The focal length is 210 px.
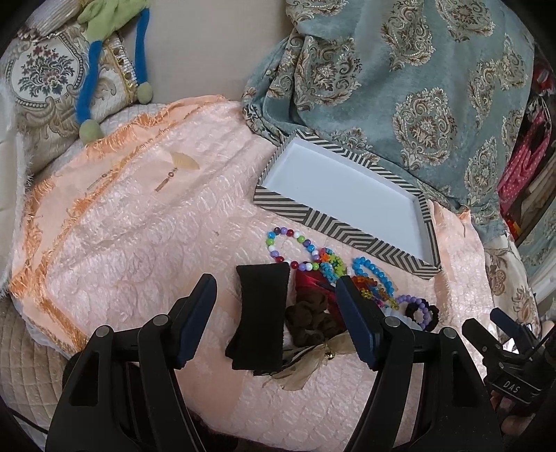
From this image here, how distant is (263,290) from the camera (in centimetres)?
19.2

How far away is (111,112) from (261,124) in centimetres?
45.0

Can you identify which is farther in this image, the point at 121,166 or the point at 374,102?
the point at 374,102

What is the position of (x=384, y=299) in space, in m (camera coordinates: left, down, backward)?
(-0.140, 0.092, -0.237)

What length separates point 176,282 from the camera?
0.20 m

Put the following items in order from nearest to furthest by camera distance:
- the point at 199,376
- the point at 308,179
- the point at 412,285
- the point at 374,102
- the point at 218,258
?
the point at 199,376 → the point at 218,258 → the point at 412,285 → the point at 308,179 → the point at 374,102

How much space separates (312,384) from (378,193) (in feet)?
1.24

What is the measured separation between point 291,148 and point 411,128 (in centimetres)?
32.9

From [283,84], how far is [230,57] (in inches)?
7.84

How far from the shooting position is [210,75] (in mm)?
487

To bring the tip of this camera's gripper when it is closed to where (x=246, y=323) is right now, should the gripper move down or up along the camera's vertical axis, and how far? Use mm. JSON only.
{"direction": "down", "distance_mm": 49}

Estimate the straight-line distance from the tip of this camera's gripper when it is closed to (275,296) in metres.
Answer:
0.06

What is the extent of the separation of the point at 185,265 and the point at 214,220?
71 millimetres

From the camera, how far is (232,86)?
1.662 feet

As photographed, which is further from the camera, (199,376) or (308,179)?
(308,179)

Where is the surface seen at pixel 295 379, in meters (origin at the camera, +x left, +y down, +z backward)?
(-0.019, 0.141, -0.163)

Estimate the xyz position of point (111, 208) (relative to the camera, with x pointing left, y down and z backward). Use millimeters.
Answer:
(233, -28, -238)

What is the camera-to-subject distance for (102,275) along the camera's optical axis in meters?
0.17

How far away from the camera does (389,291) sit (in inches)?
10.21

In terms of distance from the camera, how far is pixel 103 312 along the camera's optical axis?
6.18 inches

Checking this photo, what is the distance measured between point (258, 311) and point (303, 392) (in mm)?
102

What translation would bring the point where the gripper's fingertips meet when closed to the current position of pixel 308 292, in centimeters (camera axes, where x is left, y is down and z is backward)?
(-3.4, 3.1, -7.9)

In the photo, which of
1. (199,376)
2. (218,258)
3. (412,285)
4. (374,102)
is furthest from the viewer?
(374,102)

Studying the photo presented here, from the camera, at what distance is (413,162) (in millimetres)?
466

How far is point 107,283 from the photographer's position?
16.8 cm

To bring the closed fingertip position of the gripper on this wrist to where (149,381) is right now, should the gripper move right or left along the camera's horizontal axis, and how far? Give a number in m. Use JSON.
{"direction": "left", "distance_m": 0.037}

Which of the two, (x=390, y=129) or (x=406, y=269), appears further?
(x=390, y=129)
